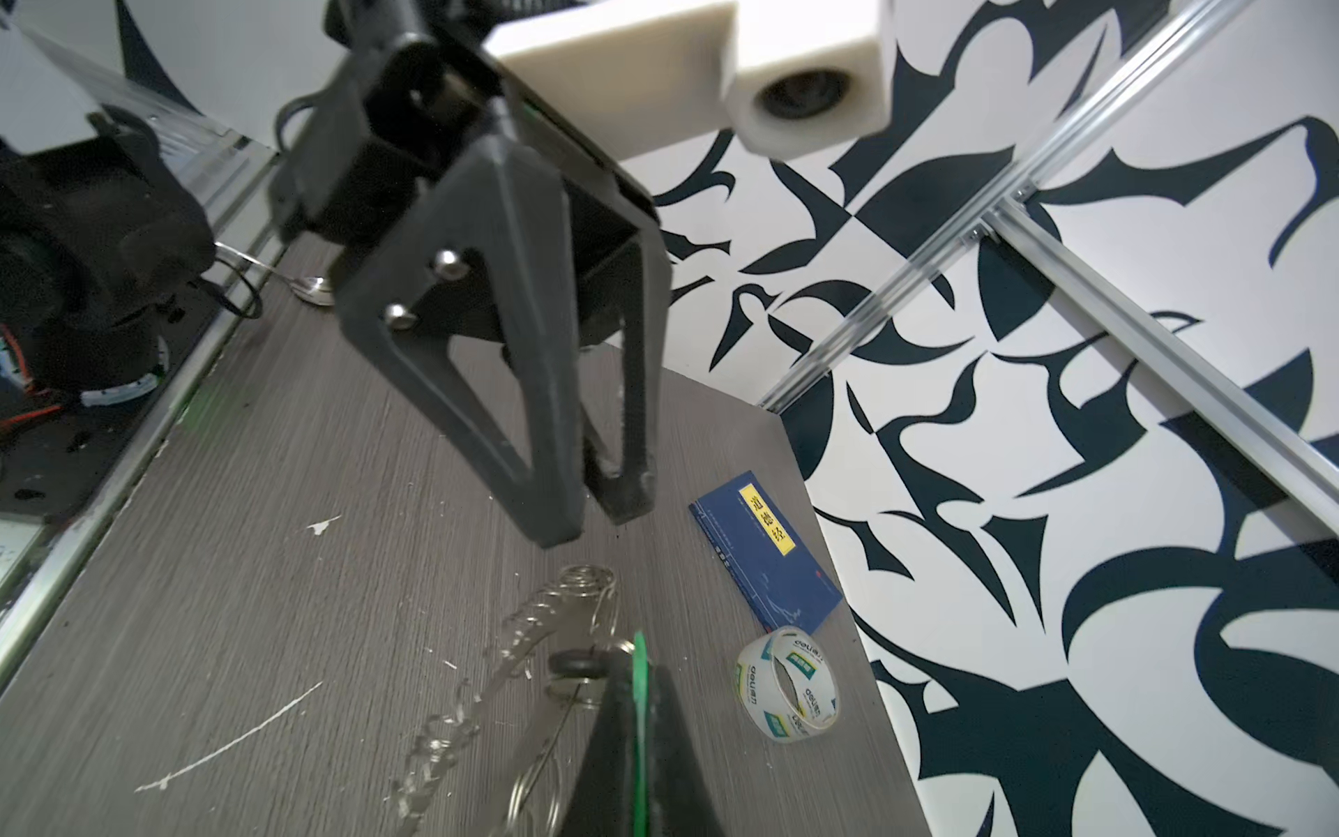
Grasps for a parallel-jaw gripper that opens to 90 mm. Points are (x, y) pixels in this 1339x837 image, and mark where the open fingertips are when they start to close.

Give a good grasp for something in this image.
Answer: [[476, 669], [522, 700]]

